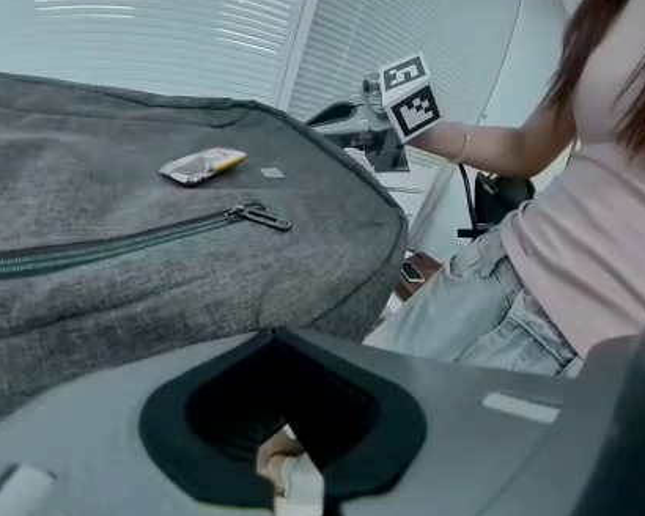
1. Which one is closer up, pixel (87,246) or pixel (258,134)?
pixel (87,246)
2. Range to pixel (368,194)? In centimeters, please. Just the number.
23.2
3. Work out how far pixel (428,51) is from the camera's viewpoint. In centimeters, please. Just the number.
68.8
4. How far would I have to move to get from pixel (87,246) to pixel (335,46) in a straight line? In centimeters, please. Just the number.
79.7
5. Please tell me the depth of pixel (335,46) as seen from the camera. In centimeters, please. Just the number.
54.4
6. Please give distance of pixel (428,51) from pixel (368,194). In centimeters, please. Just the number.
92.7
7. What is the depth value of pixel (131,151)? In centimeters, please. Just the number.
14.1
